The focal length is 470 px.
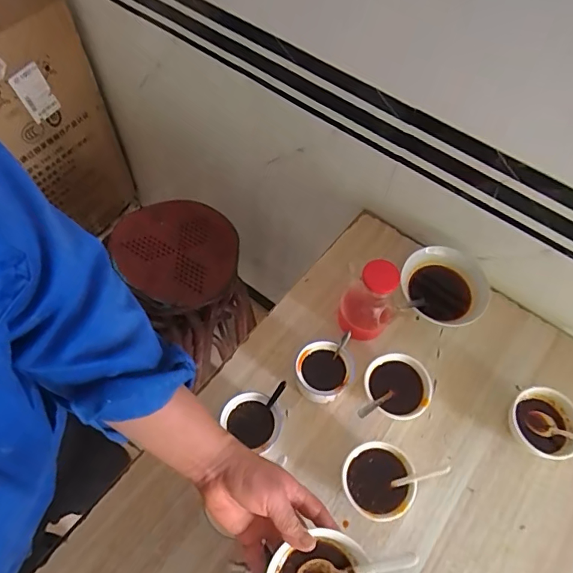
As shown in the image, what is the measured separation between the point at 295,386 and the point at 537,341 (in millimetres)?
420

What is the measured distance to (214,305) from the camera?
39.45 inches

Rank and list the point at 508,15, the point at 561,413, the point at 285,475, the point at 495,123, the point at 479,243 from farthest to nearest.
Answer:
the point at 479,243 → the point at 561,413 → the point at 495,123 → the point at 285,475 → the point at 508,15

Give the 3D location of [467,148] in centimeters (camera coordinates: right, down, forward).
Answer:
(26.1, -19.9, 67.3)

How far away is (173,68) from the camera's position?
1009 mm

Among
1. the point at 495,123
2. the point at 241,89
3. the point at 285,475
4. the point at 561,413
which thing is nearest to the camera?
the point at 285,475

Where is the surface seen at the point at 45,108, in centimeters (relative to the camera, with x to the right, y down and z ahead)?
(-59.3, -43.7, 114.4)

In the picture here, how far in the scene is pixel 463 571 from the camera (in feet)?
2.03

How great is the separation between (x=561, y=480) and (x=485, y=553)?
152 millimetres

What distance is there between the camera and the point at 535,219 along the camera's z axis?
0.68 meters

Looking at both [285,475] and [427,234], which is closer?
[285,475]

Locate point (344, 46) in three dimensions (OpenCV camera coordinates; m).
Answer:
(0.084, -0.350, 0.678)

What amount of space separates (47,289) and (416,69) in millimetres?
536

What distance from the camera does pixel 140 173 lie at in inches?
59.53

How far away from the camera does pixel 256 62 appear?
82.1 cm

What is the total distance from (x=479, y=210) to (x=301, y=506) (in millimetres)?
515

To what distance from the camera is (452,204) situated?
30.25 inches

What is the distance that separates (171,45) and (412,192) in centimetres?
57.6

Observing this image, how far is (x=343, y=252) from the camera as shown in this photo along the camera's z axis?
85.7 centimetres

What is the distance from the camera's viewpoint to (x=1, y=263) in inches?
11.68

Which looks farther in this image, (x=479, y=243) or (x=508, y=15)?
(x=479, y=243)

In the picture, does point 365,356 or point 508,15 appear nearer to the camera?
point 508,15

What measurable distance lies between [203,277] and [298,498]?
57.4cm
